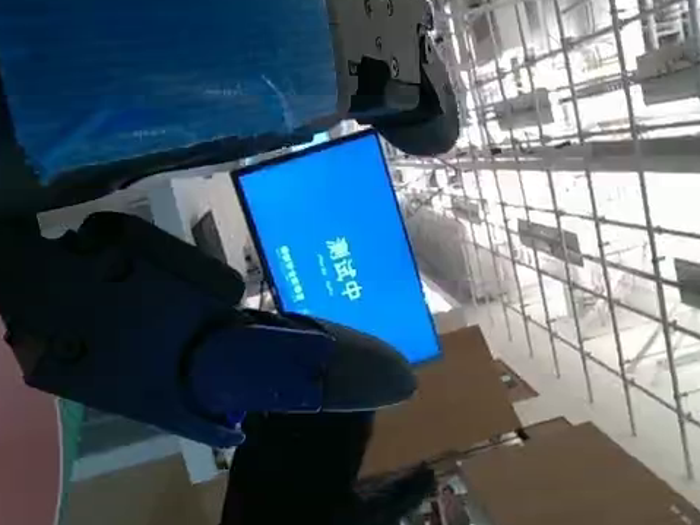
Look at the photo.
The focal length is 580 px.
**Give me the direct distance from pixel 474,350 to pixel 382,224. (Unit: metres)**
Around 2.738 metres, point to point.

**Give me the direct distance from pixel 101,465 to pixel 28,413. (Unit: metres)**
Around 1.421 metres, point to point.

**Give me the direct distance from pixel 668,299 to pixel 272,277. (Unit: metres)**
Around 3.341 metres, point to point.

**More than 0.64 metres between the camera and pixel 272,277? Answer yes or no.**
yes

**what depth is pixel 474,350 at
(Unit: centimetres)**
I'd say 398.6 centimetres.

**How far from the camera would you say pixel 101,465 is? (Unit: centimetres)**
That's 159.4 centimetres.

